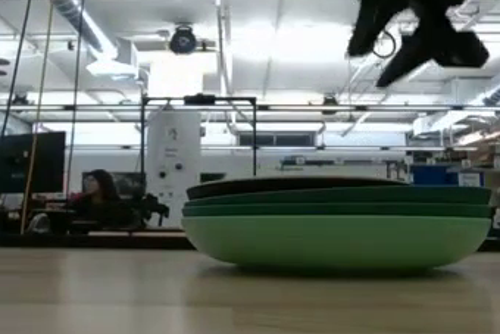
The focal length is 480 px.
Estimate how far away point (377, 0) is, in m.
0.43
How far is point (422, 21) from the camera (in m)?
0.46
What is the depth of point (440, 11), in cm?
43.9
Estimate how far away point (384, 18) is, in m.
0.42
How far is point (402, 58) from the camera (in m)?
0.46
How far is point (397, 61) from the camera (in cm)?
45.9
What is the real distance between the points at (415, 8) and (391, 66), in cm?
5.7
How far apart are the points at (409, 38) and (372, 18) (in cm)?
7.5
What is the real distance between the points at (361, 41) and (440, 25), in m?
0.09
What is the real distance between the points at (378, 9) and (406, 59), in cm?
6.3
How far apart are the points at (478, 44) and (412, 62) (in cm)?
6.7
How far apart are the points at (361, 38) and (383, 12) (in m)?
0.03
